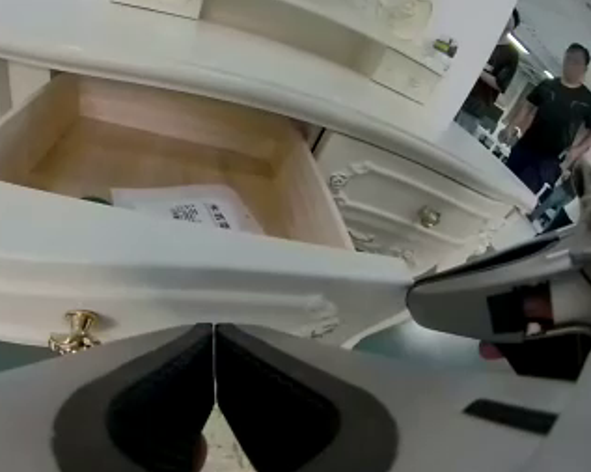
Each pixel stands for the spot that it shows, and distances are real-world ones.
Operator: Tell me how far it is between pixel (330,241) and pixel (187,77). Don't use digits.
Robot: eight inches
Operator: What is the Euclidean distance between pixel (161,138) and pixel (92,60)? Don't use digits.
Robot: six inches
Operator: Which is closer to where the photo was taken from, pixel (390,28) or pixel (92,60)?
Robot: pixel (92,60)
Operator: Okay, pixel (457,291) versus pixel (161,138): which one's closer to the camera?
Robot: pixel (457,291)
